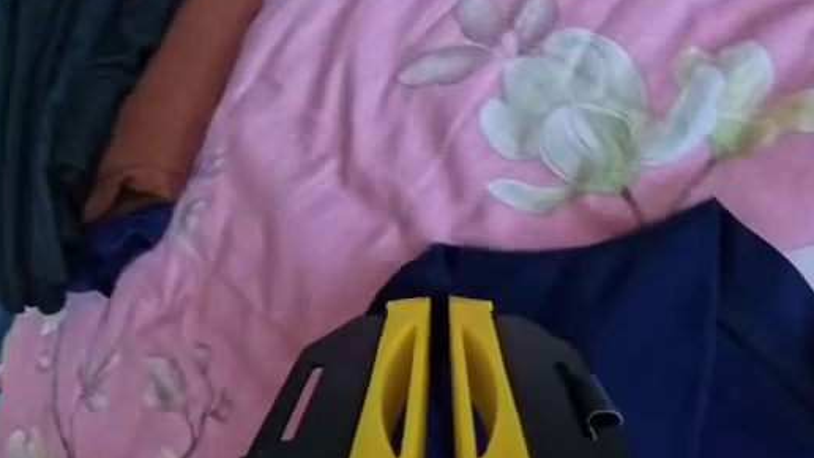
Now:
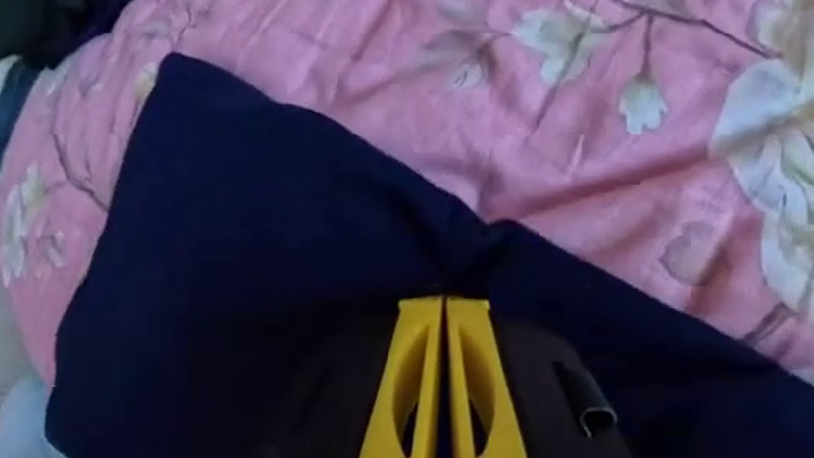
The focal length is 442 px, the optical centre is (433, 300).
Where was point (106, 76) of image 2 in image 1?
[105, 395]
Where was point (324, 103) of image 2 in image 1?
out of view
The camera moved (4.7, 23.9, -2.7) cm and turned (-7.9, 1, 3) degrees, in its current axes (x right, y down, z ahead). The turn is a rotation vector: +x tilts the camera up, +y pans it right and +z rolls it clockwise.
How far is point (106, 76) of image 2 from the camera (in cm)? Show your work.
In image 1: (105, 395)
Lens distortion: too large to triangulate
Depth by eye: about 29.6 cm
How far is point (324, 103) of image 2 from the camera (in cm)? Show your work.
In image 1: out of view, so can't triangulate
Depth by eye: about 20.2 cm
